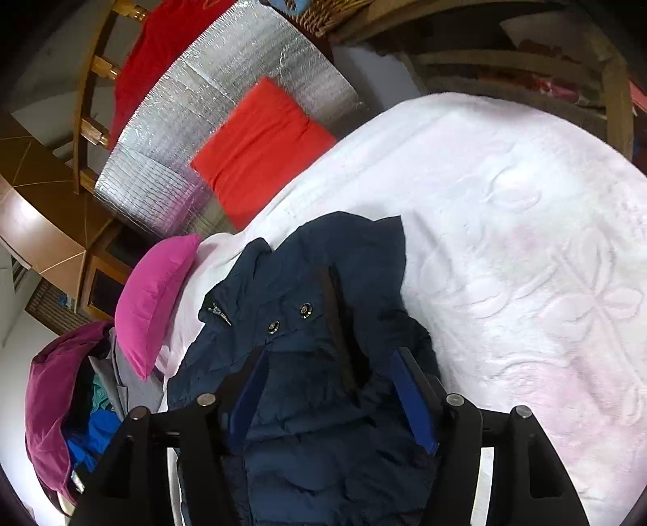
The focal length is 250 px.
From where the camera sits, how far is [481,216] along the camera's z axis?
20.1 centimetres

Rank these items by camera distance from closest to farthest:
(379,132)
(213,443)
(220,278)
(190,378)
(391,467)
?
(213,443) < (391,467) < (190,378) < (379,132) < (220,278)

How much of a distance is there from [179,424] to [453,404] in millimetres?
93

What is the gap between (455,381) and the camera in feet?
0.52

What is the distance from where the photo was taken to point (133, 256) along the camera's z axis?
0.81m

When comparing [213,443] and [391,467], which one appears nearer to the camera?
[213,443]

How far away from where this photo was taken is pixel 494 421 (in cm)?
6.4

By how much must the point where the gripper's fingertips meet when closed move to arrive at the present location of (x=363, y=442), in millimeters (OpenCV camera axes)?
(27, 83, 31)

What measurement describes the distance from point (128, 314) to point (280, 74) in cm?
83.2

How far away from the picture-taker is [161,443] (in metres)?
0.06

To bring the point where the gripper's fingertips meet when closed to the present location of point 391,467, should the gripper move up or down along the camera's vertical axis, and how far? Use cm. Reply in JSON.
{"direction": "down", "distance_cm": 9.1}

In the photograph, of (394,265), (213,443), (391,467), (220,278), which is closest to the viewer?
(213,443)

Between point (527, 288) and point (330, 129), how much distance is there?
816 mm

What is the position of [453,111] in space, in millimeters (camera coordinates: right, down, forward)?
(213, -291, 301)

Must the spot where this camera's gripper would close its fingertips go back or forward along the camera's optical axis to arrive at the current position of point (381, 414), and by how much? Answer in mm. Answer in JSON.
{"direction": "forward", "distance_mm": 34}

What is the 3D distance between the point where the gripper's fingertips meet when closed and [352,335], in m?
0.07

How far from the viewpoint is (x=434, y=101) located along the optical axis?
1.167 feet

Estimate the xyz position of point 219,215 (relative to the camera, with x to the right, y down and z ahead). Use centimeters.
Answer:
(-44.0, -28.6, 92.0)

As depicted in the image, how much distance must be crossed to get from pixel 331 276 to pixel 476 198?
0.17 meters

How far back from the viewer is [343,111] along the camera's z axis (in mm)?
699

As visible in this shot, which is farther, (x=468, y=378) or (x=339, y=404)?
(x=339, y=404)

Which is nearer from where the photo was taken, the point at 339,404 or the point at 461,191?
the point at 339,404

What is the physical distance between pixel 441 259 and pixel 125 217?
44.87 inches

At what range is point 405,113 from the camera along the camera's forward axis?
0.40 m

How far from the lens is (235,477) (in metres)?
0.22

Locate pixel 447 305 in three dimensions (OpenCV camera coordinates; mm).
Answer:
(102, 17, 193)

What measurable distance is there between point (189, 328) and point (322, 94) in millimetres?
818
